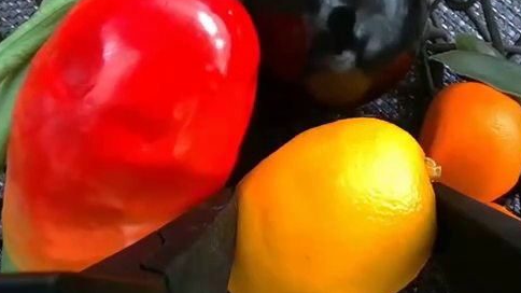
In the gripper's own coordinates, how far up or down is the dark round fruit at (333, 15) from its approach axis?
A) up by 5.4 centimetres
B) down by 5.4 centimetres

A

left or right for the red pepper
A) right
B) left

B

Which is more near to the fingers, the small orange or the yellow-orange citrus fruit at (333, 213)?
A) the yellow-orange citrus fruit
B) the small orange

A

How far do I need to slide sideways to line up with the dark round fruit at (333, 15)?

left by 0.2 centimetres

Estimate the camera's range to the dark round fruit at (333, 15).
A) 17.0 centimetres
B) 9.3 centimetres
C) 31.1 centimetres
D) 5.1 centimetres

B

